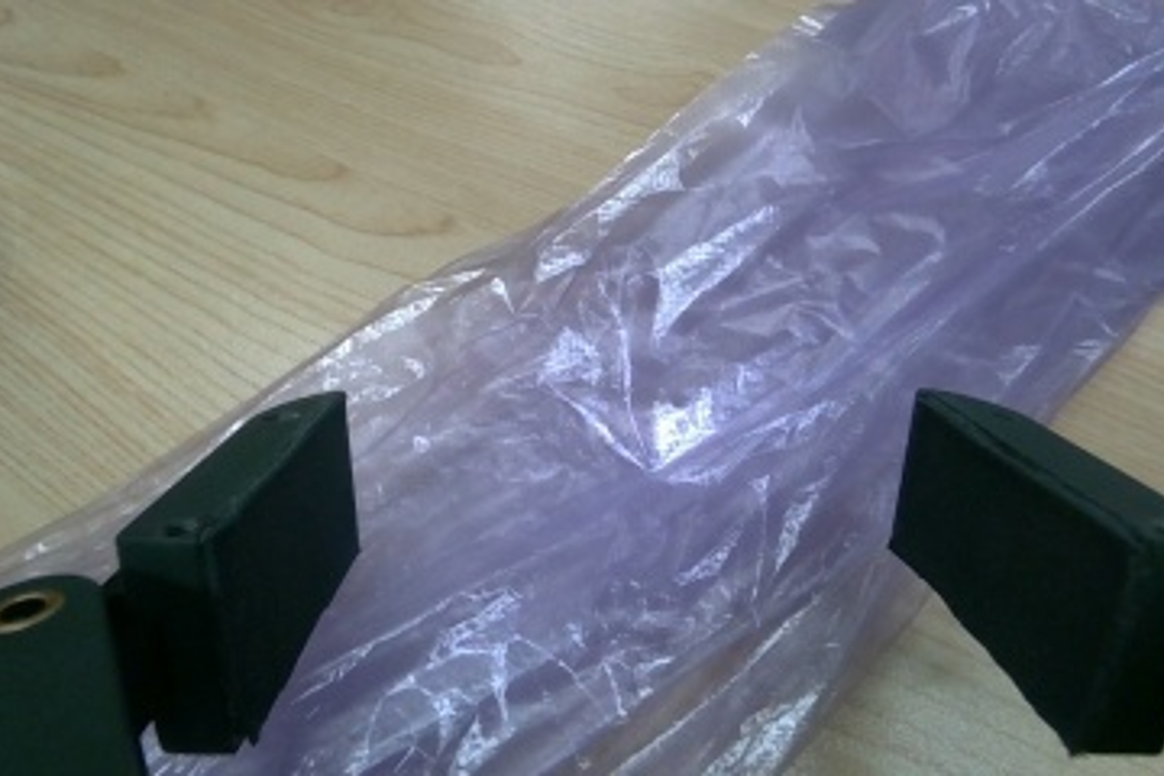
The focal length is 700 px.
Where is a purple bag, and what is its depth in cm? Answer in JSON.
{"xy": [725, 402], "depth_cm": 13.0}
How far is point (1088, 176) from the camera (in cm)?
15.8
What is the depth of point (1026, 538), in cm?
6.9
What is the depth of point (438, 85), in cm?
18.5
